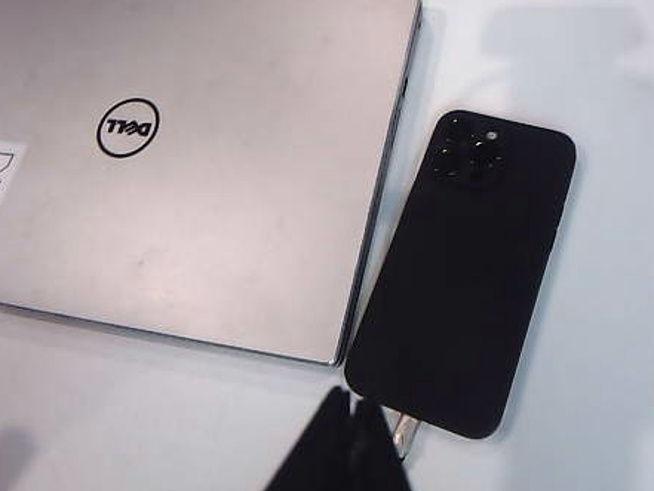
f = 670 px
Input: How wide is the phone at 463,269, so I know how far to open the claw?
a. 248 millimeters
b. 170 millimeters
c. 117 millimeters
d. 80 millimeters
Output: d
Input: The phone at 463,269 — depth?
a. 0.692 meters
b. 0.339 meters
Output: b
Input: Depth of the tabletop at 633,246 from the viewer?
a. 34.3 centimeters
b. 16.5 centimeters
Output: a
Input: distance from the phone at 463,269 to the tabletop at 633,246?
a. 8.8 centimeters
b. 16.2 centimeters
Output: a
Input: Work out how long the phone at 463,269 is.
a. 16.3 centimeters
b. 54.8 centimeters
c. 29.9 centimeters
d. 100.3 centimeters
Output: a
